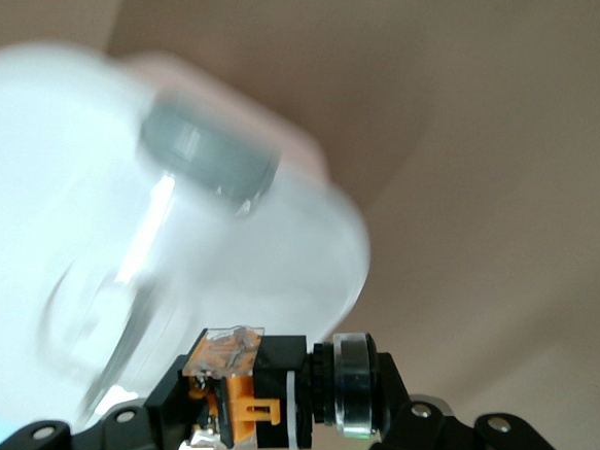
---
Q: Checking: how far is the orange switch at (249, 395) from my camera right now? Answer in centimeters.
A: 12.6 cm.
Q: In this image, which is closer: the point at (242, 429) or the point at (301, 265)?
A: The point at (242, 429).
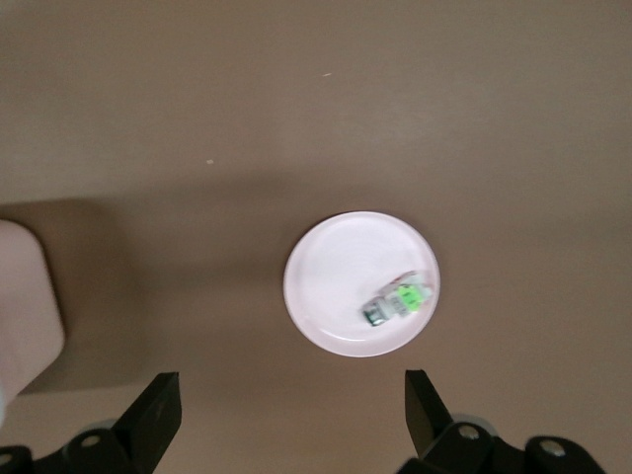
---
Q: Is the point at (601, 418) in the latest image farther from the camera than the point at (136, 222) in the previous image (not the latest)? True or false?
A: True.
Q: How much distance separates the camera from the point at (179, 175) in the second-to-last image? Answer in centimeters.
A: 20.1 cm.
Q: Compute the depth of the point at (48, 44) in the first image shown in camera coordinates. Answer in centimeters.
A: 31.8 cm.
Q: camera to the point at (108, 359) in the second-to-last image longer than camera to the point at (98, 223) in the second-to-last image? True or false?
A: True.
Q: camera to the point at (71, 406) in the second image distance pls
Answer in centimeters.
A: 52.3 cm.
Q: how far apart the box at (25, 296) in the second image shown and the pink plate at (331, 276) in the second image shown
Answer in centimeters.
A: 34.6 cm.
